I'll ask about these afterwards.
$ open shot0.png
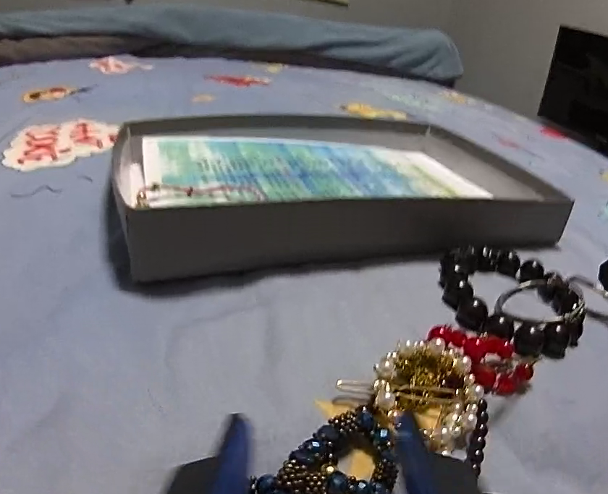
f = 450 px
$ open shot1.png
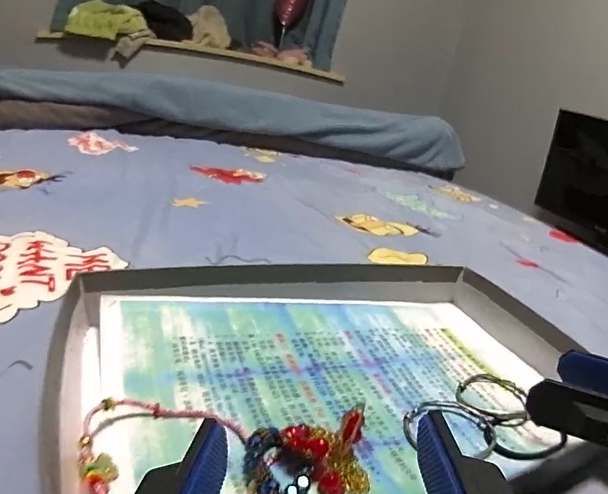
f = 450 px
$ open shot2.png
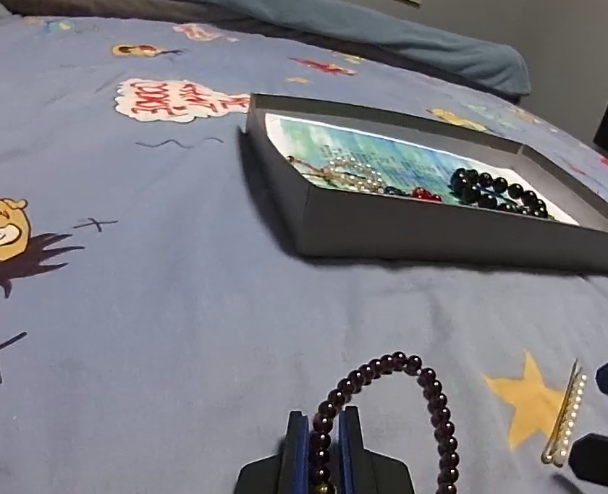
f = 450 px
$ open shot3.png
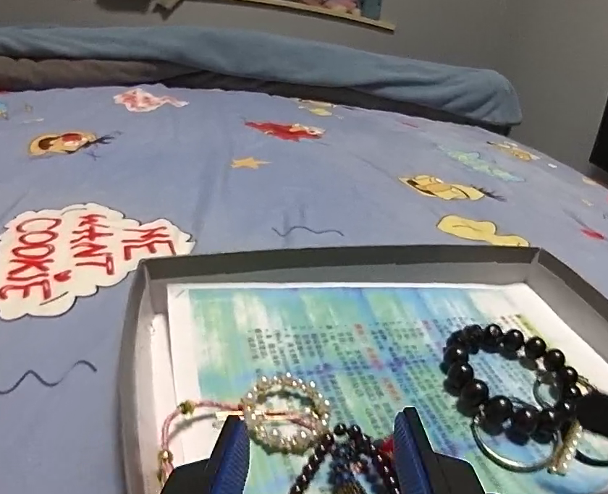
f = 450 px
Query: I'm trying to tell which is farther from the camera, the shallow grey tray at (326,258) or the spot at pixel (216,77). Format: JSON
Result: {"value": "spot at pixel (216,77)"}
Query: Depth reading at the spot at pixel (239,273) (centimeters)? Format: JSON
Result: {"value_cm": 25.4}
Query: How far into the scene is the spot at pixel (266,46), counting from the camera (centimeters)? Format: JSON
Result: {"value_cm": 105.3}
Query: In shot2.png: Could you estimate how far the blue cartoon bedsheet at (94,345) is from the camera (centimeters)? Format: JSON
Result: {"value_cm": 12.4}
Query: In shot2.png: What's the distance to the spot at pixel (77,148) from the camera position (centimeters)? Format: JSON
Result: {"value_cm": 25.9}
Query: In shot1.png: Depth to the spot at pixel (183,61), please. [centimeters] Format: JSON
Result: {"value_cm": 207.4}
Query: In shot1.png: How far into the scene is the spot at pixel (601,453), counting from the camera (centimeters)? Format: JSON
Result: {"value_cm": 19.5}
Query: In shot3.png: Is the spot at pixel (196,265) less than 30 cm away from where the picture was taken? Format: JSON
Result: {"value": true}
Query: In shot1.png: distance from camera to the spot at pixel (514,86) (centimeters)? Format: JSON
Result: {"value_cm": 205.5}
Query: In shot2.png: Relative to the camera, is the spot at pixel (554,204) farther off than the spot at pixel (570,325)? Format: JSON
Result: {"value": true}
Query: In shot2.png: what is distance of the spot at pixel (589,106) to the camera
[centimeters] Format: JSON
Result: {"value_cm": 181.6}
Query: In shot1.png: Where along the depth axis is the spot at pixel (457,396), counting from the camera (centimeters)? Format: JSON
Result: {"value_cm": 23.8}
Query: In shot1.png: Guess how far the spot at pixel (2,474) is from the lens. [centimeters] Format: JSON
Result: {"value_cm": 12.7}
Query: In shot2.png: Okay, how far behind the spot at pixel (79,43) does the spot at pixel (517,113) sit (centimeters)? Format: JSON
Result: {"value_cm": 42.8}
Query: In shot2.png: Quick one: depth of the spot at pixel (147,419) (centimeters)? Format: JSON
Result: {"value_cm": 10.7}
